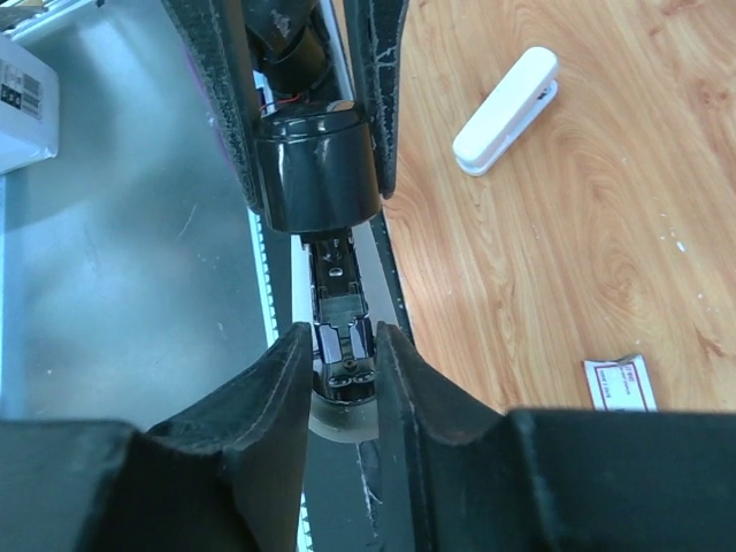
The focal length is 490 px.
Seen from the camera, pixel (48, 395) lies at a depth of 0.511 m.
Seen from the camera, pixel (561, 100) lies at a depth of 0.428 m.
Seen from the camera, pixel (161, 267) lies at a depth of 0.506 m.
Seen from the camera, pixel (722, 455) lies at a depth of 0.033 m.
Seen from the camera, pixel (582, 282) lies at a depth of 0.390 m.
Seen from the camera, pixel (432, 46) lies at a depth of 0.476 m.
